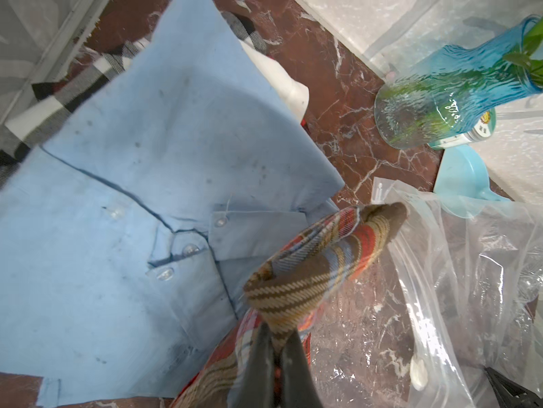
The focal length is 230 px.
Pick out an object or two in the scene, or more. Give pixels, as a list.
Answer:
- plaid shirt [324,261]

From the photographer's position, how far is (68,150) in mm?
133

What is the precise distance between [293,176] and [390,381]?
0.442 meters

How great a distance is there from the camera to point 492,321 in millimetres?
538

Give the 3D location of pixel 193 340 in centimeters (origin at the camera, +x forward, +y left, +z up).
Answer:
(22.1, 7.4, -12.2)

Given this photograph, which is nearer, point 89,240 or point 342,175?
point 89,240

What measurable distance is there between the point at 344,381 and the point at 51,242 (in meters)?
0.439

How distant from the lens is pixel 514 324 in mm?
572

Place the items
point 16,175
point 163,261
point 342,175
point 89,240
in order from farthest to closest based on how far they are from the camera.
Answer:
point 342,175
point 163,261
point 89,240
point 16,175

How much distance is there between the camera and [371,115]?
0.415 metres

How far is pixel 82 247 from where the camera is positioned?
157mm

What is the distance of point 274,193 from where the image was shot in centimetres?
21.3

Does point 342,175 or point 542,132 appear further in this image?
point 542,132

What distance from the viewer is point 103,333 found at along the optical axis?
189 millimetres

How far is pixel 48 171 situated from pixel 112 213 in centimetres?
3.7

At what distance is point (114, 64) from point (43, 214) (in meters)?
0.121

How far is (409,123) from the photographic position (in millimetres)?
383

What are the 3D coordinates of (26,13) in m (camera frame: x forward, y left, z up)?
(0.255, 0.267, 0.194)
